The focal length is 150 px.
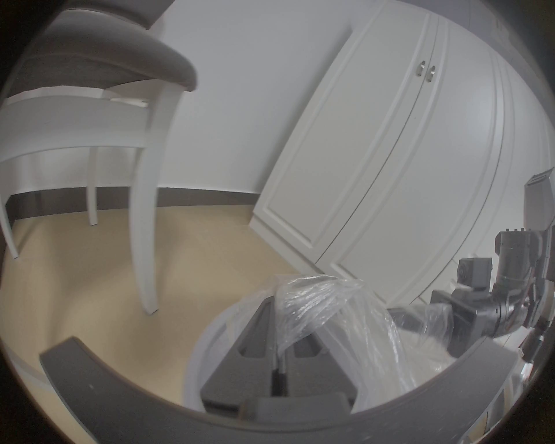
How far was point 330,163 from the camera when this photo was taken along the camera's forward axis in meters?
0.532

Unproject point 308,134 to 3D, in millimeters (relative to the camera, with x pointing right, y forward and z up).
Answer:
(134, 565, 367)

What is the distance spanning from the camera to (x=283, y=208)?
669 millimetres

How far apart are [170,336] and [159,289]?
126mm

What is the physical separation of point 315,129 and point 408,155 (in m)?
0.366

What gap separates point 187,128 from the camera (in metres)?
0.460

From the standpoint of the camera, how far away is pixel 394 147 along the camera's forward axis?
39.9 cm

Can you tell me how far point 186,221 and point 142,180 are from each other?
513mm

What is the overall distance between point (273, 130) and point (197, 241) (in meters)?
0.713

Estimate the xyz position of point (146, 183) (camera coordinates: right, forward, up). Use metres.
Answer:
(-0.148, 0.133, 0.045)

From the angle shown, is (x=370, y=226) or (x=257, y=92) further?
(x=257, y=92)

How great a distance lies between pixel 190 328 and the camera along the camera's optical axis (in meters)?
0.269

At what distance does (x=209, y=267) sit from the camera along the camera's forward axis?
0.451 meters

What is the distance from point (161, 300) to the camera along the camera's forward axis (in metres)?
0.281

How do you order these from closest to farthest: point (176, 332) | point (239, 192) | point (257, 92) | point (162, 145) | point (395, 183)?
point (162, 145), point (176, 332), point (395, 183), point (257, 92), point (239, 192)

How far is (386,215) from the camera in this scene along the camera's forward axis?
1.457ft

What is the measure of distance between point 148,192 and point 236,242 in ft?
1.681

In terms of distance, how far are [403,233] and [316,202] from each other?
1.120 feet

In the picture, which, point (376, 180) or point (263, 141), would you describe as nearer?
point (376, 180)

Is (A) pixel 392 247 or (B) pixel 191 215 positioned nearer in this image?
(A) pixel 392 247

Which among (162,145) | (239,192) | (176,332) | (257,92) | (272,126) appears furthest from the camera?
(239,192)

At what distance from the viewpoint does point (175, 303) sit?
0.298 meters

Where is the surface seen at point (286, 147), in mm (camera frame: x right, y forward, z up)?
(44, 624, 333)
